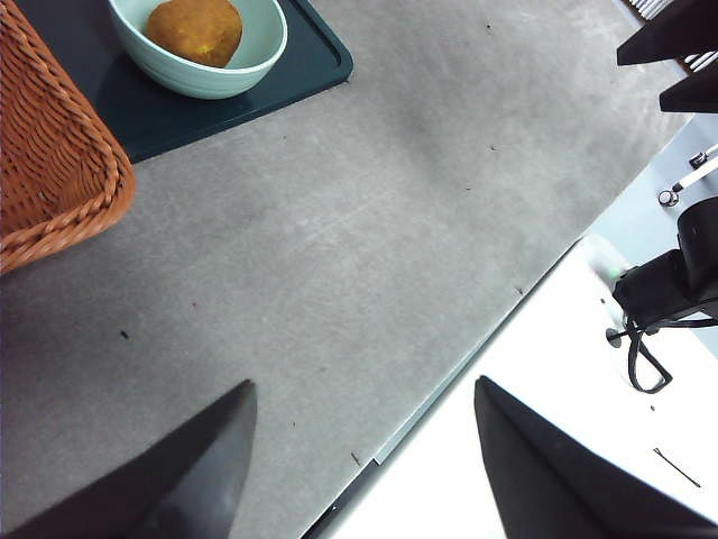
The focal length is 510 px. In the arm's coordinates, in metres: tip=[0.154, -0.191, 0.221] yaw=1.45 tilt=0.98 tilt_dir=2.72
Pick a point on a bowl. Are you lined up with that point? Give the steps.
Bowl: at (263, 44)
Going straight down, the gripper lands at: (223, 503)
Gap right in the image ≈ -0.025 m, after correcting for the viewing angle (in raw pixels, the point is right of the landing spot)
Gap up in the image ≈ 0.313 m
Image right, in the arm's axes = (cos(yaw), sin(yaw)) = (cos(1.45), sin(1.45)) = (0.121, 0.993)
Image up, in the arm's axes = (-sin(yaw), cos(yaw)) = (-0.993, 0.121)
Move = gap right × image right + gap up × image up = -0.025 × (0.121, 0.993) + 0.313 × (-0.993, 0.121) = (-0.314, 0.013) m
Goal = tip + move = (0.154, -0.191) + (-0.314, 0.013) = (-0.160, -0.178) m
Length of the move = √((-0.314)² + 0.013²) = 0.314 m
Lined up (within 0.02 m)? 0.314 ≥ 0.02, so no
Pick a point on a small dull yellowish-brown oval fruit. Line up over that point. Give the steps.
Small dull yellowish-brown oval fruit: at (200, 30)
Going straight down, the gripper lands at: (223, 503)
Gap right in the image ≈ -0.068 m
Gap up in the image ≈ 0.287 m
Image right, in the arm's axes = (cos(yaw), sin(yaw)) = (cos(1.45), sin(1.45)) = (0.121, 0.993)
Image up, in the arm's axes = (-sin(yaw), cos(yaw)) = (-0.993, 0.121)
Move = gap right × image right + gap up × image up = -0.068 × (0.121, 0.993) + 0.287 × (-0.993, 0.121) = (-0.293, -0.033) m
Goal = tip + move = (0.154, -0.191) + (-0.293, -0.033) = (-0.139, -0.224) m
Length of the move = √((-0.293)² + (-0.033)²) = 0.295 m
Lined up to begin with (within 0.02 m)? 0.295 ≥ 0.02, so no
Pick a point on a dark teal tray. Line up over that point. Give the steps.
Dark teal tray: at (153, 120)
Going straight down, the gripper lands at: (223, 503)
Gap right in the image ≈ -0.087 m
Gap up in the image ≈ 0.240 m
Image right, in the arm's axes = (cos(yaw), sin(yaw)) = (cos(1.45), sin(1.45)) = (0.121, 0.993)
Image up, in the arm's axes = (-sin(yaw), cos(yaw)) = (-0.993, 0.121)
Move = gap right × image right + gap up × image up = -0.087 × (0.121, 0.993) + 0.240 × (-0.993, 0.121) = (-0.249, -0.057) m
Goal = tip + move = (0.154, -0.191) + (-0.249, -0.057) = (-0.095, -0.248) m
Length of the move = √((-0.249)² + (-0.057)²) = 0.255 m
Lined up to begin with (within 0.02 m)? 0.255 ≥ 0.02, so no
